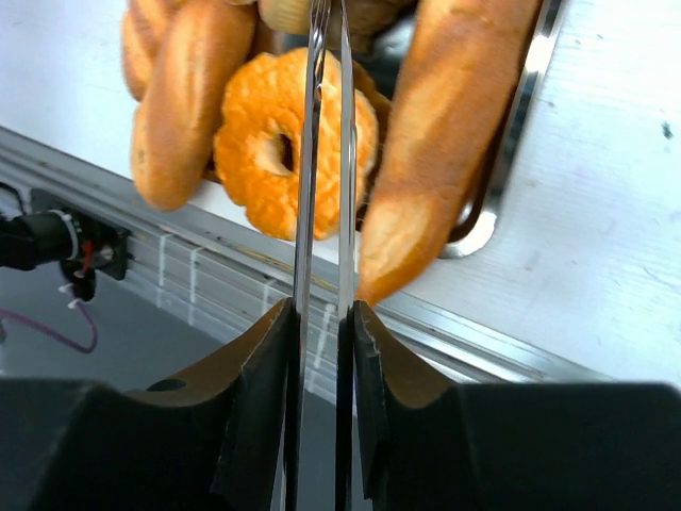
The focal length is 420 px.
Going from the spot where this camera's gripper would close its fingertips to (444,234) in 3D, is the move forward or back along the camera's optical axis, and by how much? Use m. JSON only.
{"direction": "forward", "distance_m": 0.123}

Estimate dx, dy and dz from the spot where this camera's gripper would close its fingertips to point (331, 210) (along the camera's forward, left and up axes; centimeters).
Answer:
(14.3, 0.0, 5.2)

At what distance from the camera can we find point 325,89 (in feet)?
0.930

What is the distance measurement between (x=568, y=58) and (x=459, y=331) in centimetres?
20.2

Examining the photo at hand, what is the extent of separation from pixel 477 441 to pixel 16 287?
2.784 feet

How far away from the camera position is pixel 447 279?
1.026 feet

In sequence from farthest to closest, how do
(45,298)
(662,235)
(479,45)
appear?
(45,298), (662,235), (479,45)

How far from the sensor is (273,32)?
0.324m

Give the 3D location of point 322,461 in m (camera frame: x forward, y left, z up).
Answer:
(0.432, 0.019, -0.208)

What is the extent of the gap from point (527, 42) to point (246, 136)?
0.645 feet

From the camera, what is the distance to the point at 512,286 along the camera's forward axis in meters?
0.291

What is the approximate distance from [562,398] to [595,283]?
0.273 metres

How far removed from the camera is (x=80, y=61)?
45.9cm

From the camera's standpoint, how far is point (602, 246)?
0.845 feet

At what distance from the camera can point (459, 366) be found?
0.339 metres

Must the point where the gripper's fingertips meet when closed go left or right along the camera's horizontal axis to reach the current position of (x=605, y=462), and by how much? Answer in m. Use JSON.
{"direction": "right", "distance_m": 0.026}

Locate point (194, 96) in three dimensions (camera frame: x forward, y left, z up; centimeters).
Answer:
(32.2, 11.4, 12.8)

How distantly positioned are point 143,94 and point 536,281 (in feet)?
1.191

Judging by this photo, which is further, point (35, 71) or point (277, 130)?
point (35, 71)

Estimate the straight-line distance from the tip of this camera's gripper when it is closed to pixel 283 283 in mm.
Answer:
265

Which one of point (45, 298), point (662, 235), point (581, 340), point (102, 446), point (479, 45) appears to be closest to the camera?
point (102, 446)

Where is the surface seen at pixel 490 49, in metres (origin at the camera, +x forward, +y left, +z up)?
(0.221, -0.080, 0.114)

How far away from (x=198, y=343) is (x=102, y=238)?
181 mm

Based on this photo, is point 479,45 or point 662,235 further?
point 662,235

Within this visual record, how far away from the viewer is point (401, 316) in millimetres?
350

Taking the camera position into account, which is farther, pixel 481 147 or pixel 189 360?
pixel 189 360

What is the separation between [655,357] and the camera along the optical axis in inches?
10.15
